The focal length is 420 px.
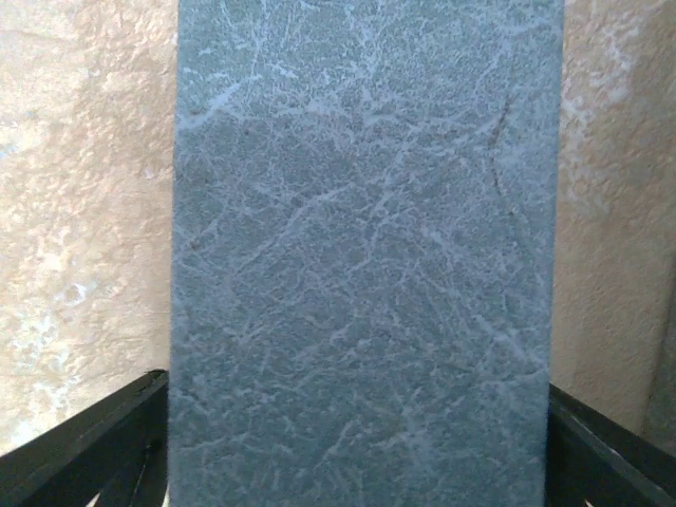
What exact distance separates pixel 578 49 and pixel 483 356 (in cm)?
7.8

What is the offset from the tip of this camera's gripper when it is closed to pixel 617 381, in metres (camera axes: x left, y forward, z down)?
(-0.065, 0.000, -0.003)

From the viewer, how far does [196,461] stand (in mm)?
71

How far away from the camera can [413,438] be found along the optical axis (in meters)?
0.068

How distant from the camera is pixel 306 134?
2.64 inches

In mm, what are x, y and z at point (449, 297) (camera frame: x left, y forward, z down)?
(-18, 66, 7)

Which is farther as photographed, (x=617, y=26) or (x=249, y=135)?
(x=617, y=26)

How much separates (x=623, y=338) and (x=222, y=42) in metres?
0.106

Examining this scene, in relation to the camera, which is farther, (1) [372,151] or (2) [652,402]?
(2) [652,402]

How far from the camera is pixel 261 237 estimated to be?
68 millimetres

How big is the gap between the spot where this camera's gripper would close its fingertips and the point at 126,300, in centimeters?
6.2

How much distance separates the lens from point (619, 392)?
0.096m

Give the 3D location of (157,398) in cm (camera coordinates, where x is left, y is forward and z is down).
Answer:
(3.5, 8.0, 2.9)

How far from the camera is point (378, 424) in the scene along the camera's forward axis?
0.223 ft

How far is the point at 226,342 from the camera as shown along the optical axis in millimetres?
69

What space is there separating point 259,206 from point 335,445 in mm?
42

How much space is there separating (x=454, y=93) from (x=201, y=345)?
5.8 cm

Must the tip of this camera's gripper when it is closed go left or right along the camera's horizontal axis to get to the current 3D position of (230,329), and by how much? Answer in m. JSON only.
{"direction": "left", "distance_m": 0.019}

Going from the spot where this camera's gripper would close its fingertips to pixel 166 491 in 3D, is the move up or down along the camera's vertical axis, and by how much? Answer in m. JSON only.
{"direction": "down", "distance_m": 0.017}

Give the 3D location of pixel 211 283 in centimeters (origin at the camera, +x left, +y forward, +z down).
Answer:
(2.1, 6.9, 0.5)

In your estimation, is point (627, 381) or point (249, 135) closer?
point (249, 135)

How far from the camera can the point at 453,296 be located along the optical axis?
0.217ft

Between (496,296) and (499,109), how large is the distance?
1.16 inches

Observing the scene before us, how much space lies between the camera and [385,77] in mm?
66

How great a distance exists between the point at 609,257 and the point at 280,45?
0.086 metres
